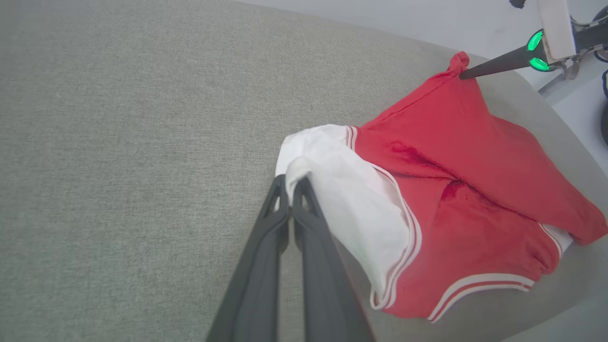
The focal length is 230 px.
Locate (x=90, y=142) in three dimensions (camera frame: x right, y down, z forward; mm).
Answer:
(-177, -16, 186)

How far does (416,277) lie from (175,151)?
0.233 meters

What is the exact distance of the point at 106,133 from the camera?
19.2cm

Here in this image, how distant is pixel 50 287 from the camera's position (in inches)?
5.50

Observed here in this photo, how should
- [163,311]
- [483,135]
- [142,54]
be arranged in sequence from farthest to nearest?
[483,135] → [142,54] → [163,311]

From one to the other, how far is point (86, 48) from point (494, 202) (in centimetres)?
48.8

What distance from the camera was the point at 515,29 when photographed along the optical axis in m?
0.708

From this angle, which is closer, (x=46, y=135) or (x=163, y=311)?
(x=163, y=311)

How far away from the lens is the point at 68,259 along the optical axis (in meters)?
0.149

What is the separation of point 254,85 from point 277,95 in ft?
0.092

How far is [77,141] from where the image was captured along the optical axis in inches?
7.23

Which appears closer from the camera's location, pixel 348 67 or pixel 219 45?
pixel 219 45

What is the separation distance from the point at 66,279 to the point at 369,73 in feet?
1.241

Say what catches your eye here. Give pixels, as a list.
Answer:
- white sleeve (332, 185)

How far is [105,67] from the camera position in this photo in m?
0.226

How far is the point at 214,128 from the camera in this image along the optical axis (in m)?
0.222

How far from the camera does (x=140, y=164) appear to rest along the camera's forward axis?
0.188 meters

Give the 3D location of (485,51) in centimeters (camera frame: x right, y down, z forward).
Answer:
(60.9, -37.1, 76.6)
